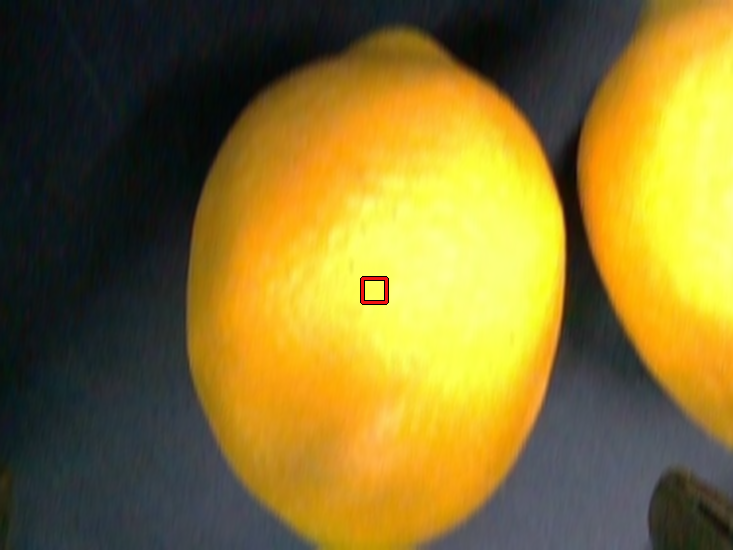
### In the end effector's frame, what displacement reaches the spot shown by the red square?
0.6 centimeters to the right; 2.1 centimeters up; 1.6 centimeters forward

